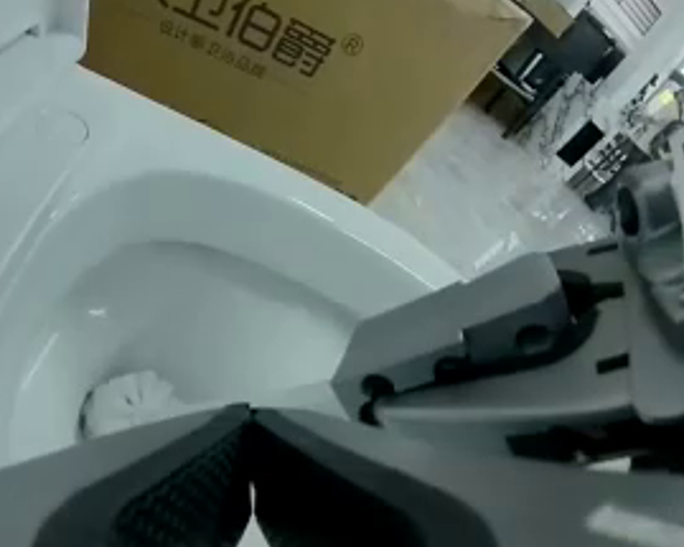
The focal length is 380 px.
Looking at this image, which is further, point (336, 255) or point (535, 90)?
point (535, 90)

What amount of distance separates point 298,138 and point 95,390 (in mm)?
534

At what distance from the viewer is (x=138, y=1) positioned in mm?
442

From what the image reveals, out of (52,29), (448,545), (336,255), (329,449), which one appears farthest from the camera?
(336,255)

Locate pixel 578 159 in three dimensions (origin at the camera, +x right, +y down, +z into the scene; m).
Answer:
(2.188, -0.955, 3.320)

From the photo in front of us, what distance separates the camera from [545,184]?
10.137ft

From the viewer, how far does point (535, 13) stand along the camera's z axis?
2679 mm

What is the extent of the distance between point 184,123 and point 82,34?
10.6cm

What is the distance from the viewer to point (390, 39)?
0.537 meters

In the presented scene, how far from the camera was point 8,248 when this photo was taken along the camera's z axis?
0.135 meters

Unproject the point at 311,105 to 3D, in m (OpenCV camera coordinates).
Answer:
(-0.043, -0.285, 0.618)

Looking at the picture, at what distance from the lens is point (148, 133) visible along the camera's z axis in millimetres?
233

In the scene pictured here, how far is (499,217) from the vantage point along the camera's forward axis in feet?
6.397

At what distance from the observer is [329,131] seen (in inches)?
26.01

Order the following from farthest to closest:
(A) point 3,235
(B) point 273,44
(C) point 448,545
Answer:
(B) point 273,44 > (A) point 3,235 > (C) point 448,545

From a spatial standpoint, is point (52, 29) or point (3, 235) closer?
point (3, 235)

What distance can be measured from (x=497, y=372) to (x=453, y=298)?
3.9cm

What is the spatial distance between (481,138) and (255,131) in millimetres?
2415

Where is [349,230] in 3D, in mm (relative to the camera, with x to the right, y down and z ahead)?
(7, -34, 308)

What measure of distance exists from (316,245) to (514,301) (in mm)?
192

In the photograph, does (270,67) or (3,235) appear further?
(270,67)

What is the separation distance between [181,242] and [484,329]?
245 millimetres

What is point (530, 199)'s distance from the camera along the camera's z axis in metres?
2.524
